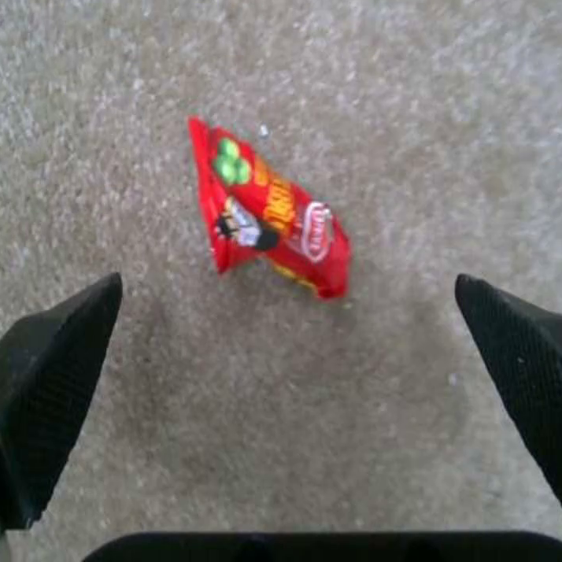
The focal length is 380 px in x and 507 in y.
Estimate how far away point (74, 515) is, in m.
0.14
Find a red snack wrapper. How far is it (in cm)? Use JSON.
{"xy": [259, 212], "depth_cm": 14.4}
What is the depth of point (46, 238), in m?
0.14
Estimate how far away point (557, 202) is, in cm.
18.9
